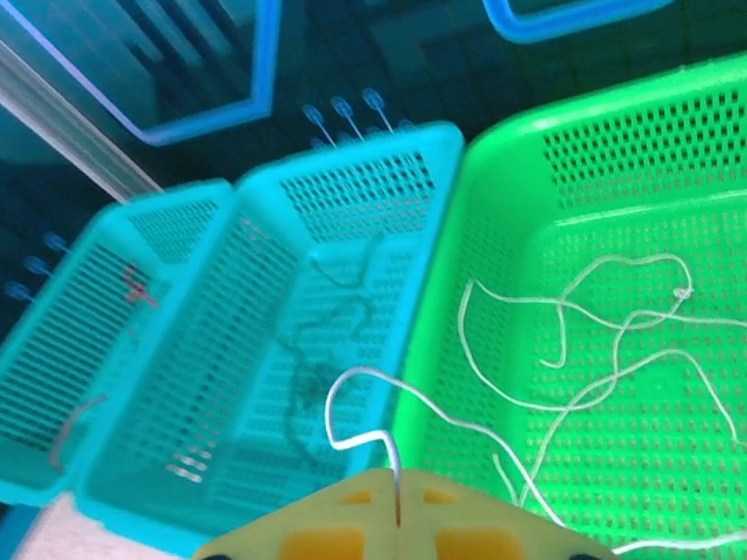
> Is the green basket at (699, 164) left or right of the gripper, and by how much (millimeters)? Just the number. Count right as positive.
222
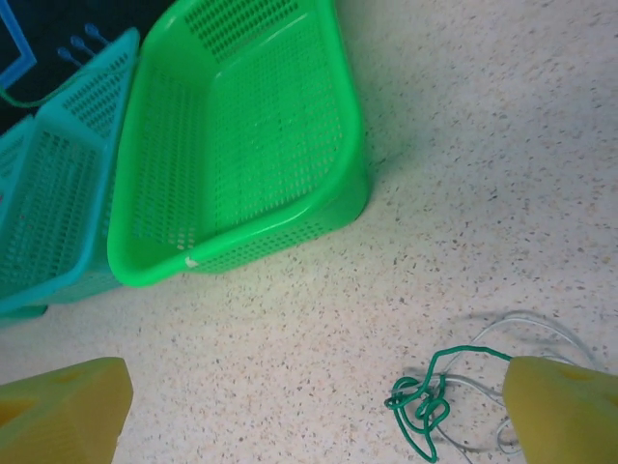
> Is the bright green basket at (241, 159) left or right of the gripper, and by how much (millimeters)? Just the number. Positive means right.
-83
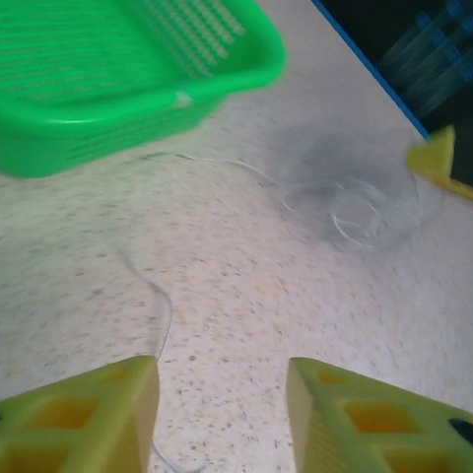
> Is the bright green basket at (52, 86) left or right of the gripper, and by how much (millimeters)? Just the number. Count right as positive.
-135
